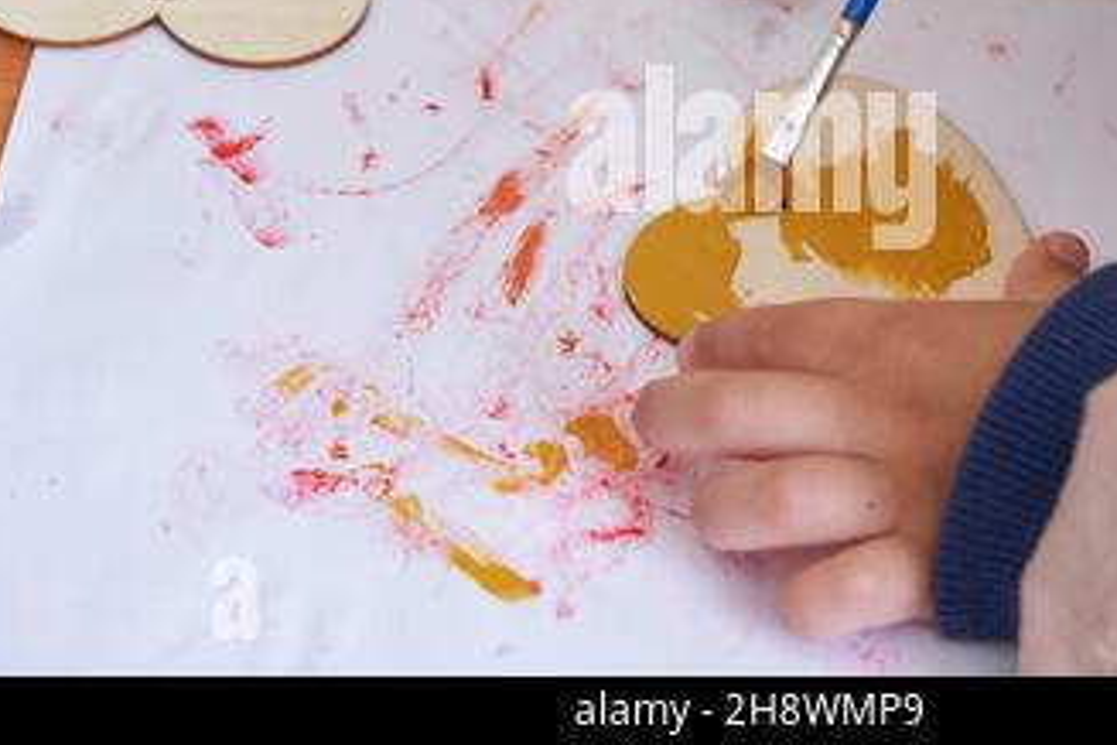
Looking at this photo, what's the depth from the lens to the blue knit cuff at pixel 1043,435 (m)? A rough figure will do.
Roughly 0.56 metres from the viewpoint.

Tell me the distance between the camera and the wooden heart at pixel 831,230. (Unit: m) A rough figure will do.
0.64 metres, roughly.

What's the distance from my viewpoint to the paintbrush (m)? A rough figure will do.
It's 0.66 metres away.

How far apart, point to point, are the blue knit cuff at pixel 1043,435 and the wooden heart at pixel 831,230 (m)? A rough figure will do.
Around 0.09 metres.

